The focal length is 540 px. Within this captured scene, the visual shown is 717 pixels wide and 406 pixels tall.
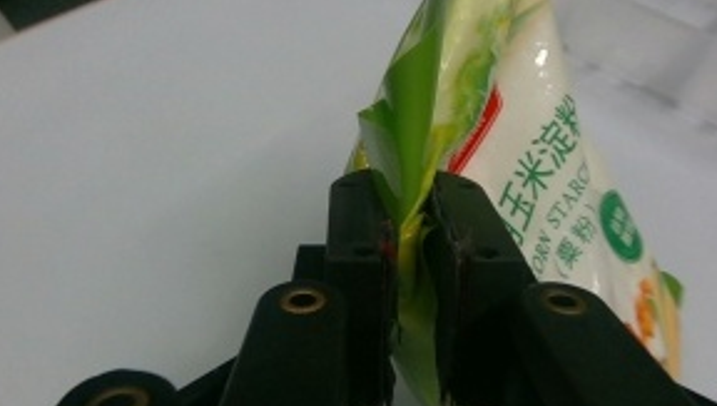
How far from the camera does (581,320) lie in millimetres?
66

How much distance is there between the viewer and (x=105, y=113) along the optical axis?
12.46 inches

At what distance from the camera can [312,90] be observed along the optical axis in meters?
0.329

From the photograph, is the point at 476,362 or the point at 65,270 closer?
the point at 476,362

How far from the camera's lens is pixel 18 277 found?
0.248 meters

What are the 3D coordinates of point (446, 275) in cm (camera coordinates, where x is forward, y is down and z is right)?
(8.0, 1.1, 1.3)

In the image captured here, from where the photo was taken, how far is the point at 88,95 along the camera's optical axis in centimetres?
32.7

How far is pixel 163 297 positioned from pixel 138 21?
0.226 metres

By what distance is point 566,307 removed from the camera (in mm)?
69

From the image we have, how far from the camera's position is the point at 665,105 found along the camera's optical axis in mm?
319

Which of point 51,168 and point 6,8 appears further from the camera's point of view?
point 6,8

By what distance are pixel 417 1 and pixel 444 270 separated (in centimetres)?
34.6

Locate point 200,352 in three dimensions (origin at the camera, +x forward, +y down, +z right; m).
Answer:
(0.226, 0.063, -0.066)

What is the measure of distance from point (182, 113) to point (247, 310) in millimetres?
138

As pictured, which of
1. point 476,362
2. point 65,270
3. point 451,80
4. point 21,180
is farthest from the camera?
point 21,180

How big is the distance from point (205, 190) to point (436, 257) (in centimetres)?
21.6

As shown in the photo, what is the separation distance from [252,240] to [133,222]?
62mm

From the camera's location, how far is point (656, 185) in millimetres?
281

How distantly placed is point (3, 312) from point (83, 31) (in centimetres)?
21.5

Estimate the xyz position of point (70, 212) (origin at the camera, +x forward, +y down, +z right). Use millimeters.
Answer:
(272, 5, -146)

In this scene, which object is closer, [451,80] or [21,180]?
[451,80]

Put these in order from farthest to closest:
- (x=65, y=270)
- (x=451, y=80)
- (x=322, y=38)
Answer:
(x=322, y=38)
(x=65, y=270)
(x=451, y=80)

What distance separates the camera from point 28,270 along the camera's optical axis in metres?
0.250
